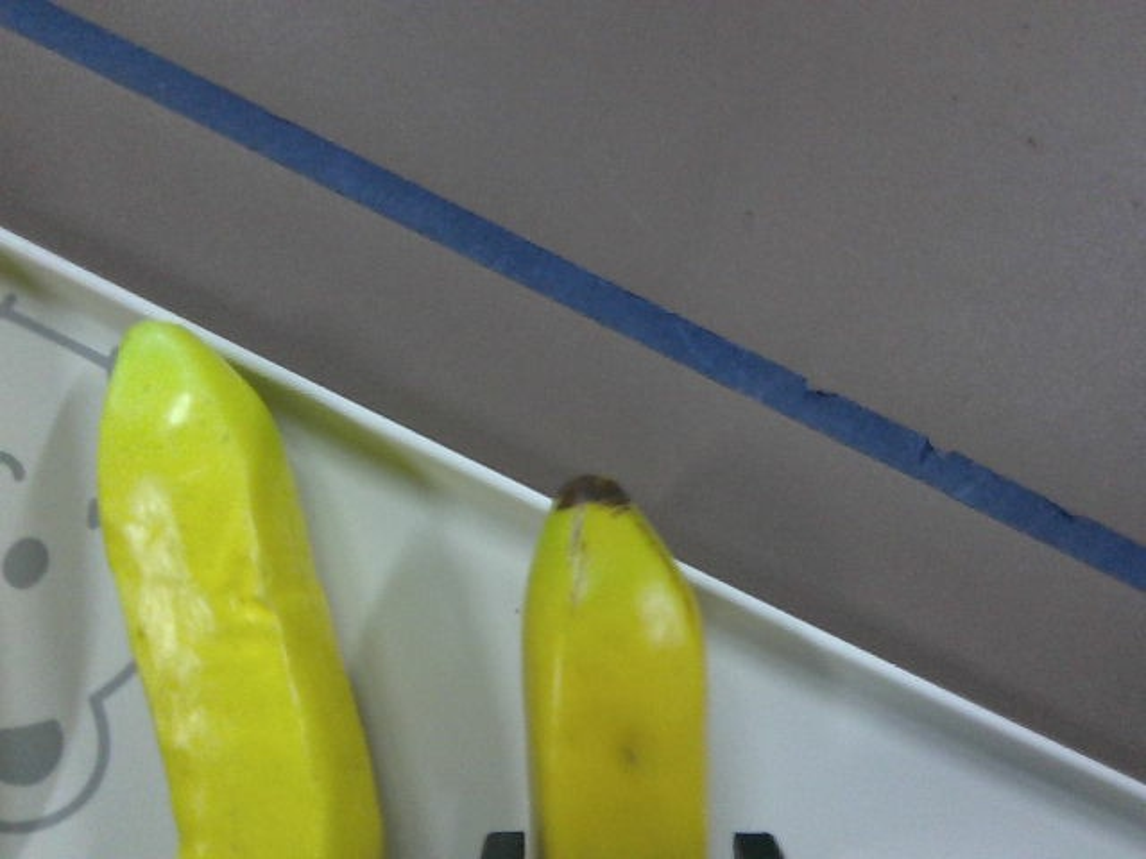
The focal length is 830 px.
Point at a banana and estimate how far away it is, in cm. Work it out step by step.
Position in the image: (611, 625)
Opposite edges: (525, 668), (704, 666)
Size in the image = √((704 - 525)² + (668 - 666)²) = 179 px
True size ≈ 2.8 cm
Depth = focal length × true size / size in the image = 830 × 2.8 / 179 = 13.0 cm
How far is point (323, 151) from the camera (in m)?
0.185
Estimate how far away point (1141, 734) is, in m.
0.183
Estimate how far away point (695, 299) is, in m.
0.186
